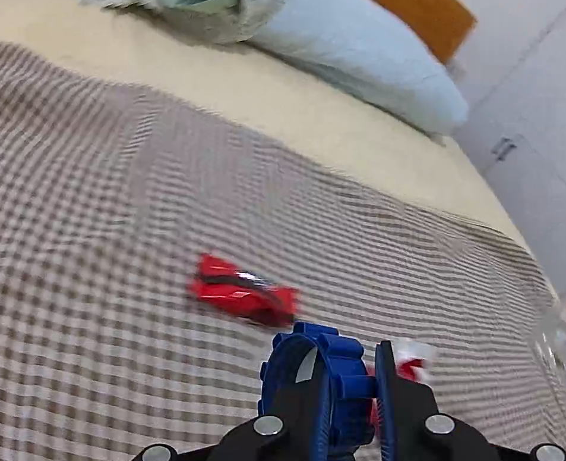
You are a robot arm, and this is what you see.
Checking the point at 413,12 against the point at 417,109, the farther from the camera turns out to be the point at 413,12.
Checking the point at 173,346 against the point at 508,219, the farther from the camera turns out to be the point at 508,219.
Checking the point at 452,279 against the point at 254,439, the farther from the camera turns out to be the point at 452,279.
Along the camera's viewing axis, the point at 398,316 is 0.420 metres out.
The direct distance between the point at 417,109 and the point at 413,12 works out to 0.744 metres.
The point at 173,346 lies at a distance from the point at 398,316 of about 0.282 metres.
